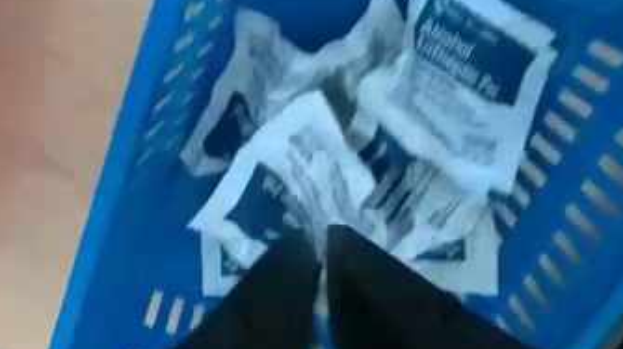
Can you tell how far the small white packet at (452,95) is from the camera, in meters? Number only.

0.152

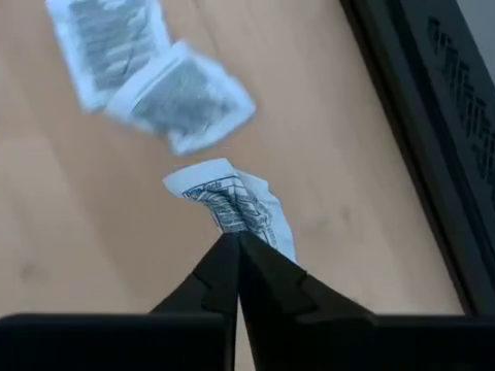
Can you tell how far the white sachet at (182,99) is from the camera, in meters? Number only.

0.152

